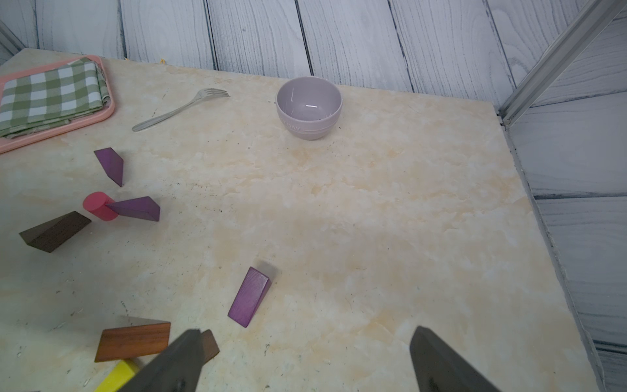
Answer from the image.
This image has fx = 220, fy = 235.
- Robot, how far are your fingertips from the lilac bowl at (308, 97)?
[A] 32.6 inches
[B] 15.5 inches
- [B] 15.5 inches
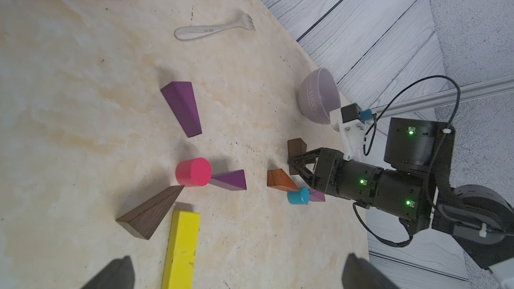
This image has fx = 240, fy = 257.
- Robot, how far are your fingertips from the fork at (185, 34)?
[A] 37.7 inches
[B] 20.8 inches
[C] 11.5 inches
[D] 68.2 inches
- [C] 11.5 inches
